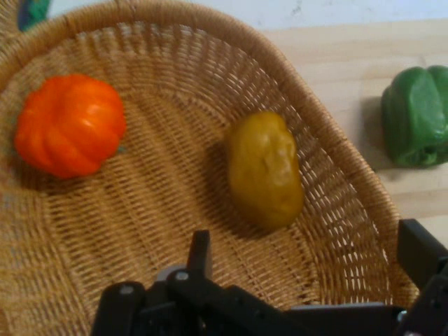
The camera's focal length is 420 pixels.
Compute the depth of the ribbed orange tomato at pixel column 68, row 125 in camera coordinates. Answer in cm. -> Around 30.7 cm.
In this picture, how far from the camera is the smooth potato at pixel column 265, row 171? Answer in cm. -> Around 31.3 cm.
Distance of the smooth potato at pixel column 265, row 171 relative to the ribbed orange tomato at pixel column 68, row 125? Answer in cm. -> Around 14.7 cm.
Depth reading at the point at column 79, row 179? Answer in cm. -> Around 35.3 cm.
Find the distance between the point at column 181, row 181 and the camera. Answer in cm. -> Around 36.2 cm.
